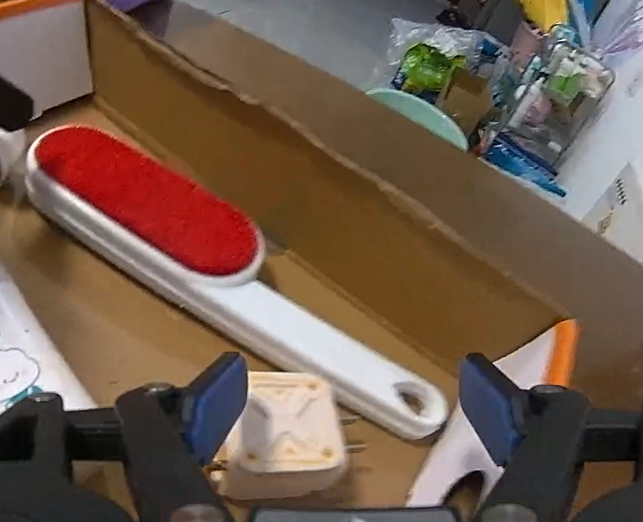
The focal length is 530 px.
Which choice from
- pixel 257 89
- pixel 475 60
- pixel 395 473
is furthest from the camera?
pixel 475 60

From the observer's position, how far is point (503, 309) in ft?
0.765

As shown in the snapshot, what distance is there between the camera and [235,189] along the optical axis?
0.907 feet

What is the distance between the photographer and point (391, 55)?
7.845 feet

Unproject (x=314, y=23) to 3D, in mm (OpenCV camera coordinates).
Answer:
(-50, -1285, 2674)

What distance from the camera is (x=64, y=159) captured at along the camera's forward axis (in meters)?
0.228

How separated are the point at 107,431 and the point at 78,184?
16.6cm

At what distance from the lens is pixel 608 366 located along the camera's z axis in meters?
0.320

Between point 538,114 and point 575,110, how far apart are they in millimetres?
137

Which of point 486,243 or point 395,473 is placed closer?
point 395,473

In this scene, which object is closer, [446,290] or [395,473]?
[395,473]

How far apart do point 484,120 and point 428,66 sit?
440 mm

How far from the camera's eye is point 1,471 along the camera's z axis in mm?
61

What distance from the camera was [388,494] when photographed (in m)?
0.206

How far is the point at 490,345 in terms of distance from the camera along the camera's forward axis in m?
0.245

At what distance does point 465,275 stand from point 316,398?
0.303 ft

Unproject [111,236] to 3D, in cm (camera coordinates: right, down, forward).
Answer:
(-9.1, -1.0, 21.8)
